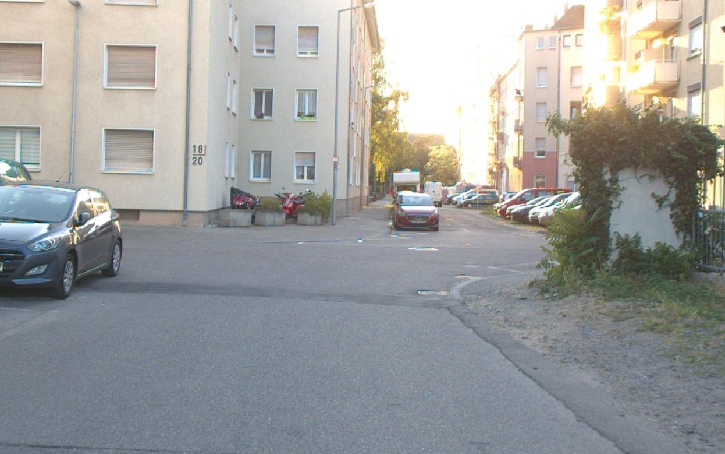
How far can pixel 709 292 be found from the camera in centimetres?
1213

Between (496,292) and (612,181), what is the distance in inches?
96.2

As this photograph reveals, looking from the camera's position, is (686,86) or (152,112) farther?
(686,86)

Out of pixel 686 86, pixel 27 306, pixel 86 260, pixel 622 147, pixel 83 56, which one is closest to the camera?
pixel 27 306

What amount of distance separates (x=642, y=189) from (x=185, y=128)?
20.4 metres

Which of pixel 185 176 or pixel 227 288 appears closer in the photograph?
pixel 227 288

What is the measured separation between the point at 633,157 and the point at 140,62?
21.7 meters

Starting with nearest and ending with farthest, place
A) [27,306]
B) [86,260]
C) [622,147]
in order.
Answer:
[27,306], [622,147], [86,260]

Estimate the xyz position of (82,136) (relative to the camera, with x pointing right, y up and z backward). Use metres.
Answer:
(-9.60, 2.94, -31.79)

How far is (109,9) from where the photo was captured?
104ft

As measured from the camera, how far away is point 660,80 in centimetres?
4505

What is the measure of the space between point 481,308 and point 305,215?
23.7 m

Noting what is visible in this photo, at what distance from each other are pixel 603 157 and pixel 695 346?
585 centimetres

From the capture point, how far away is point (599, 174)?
47.8ft

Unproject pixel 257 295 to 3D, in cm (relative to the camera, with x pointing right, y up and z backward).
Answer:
(-158, -98, -1411)

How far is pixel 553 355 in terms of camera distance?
381 inches

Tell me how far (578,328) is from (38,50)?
85.0 feet

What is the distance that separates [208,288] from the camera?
47.3 ft

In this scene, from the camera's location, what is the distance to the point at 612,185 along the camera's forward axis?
14.6 metres

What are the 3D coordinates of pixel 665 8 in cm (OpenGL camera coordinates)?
(1447, 997, -4531)

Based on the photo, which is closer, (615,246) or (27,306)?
(27,306)

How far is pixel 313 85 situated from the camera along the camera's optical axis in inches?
1908

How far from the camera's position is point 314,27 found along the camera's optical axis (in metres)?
48.4
